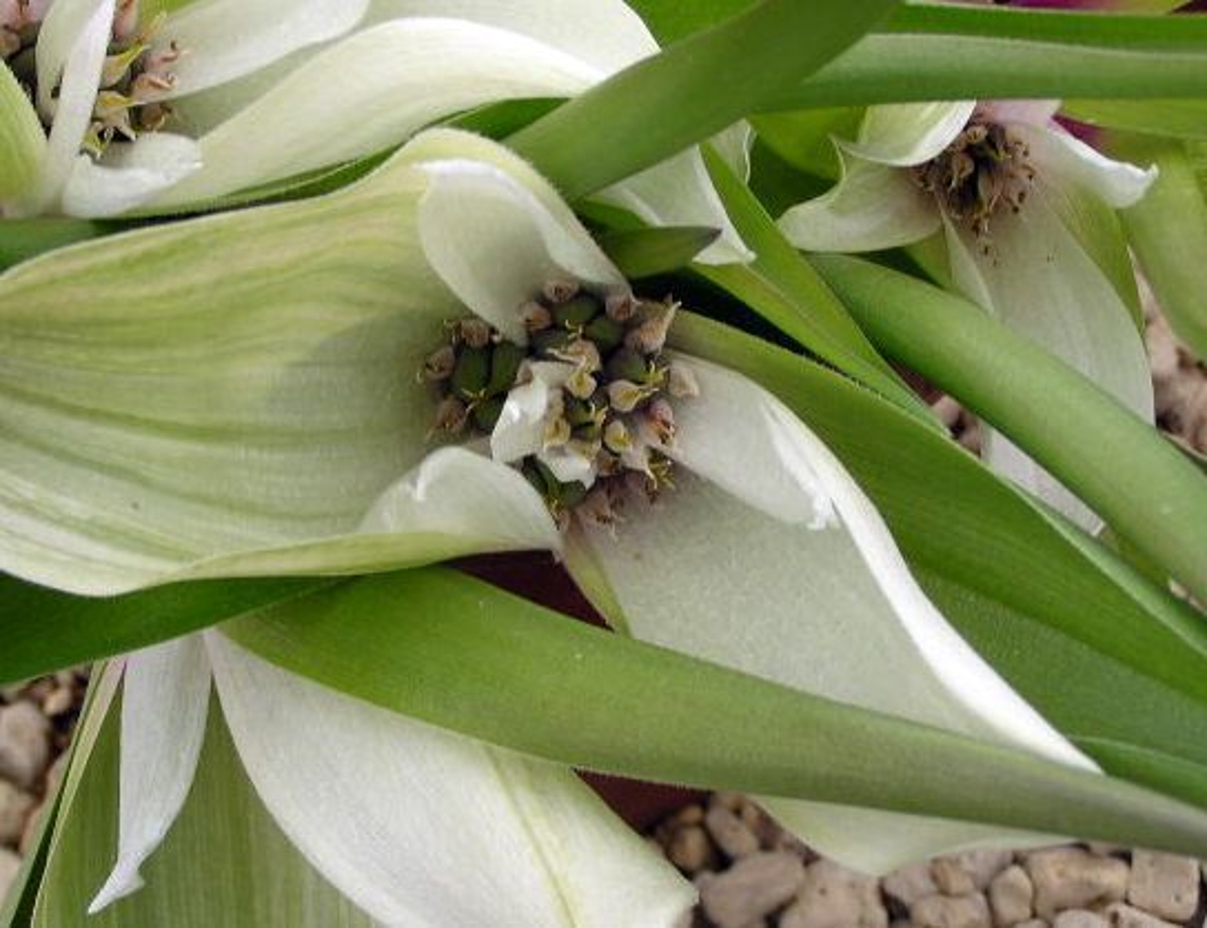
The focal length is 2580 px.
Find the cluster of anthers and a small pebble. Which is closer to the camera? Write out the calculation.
Cluster of anthers: at (571, 396), depth ≈ 23.2 cm
Small pebble: at (1074, 880), depth ≈ 35.1 cm
Comparison: 23.2 < 35.1
Answer: cluster of anthers
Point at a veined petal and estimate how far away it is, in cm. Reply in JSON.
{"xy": [799, 591], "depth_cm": 22.8}
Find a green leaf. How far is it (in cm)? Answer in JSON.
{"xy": [795, 294], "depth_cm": 23.8}
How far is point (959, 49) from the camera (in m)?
0.217
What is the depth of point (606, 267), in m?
0.226
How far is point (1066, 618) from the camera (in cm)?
22.0
